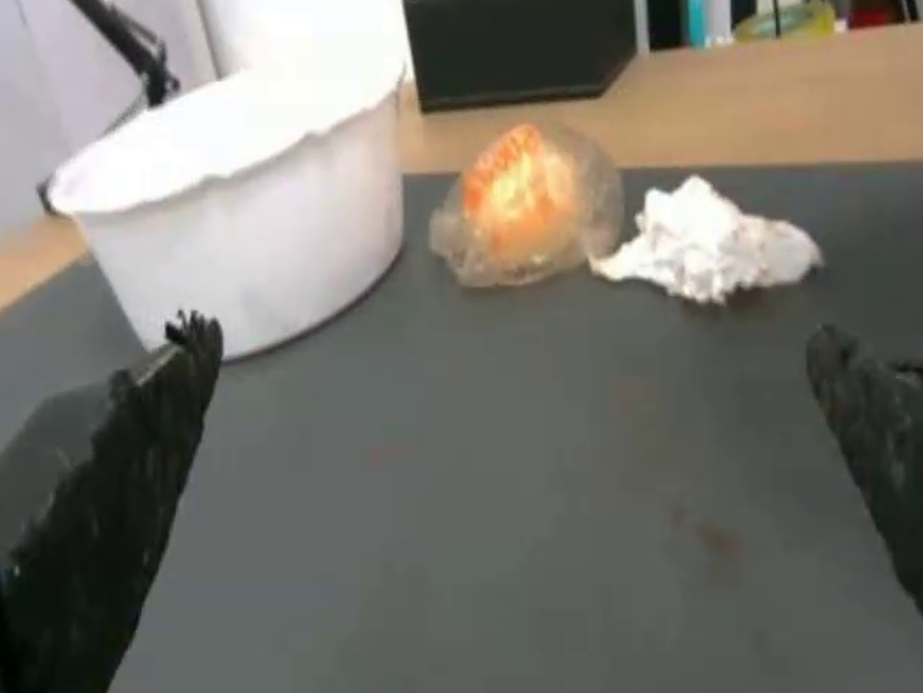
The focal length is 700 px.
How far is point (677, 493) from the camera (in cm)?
26.1
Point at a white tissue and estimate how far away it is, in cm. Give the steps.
Pixel: (700, 246)
Edge pixels: (638, 224), (814, 268)
Span in pixels = sqrt((814 - 638)^2 + (268 - 224)^2) = 181 px
Actual span ≈ 8.8 cm
Depth = focal length * actual span / span in pixels = 700 * 8.8 / 181 = 34.0 cm
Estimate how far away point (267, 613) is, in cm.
26.7
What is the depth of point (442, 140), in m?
0.661
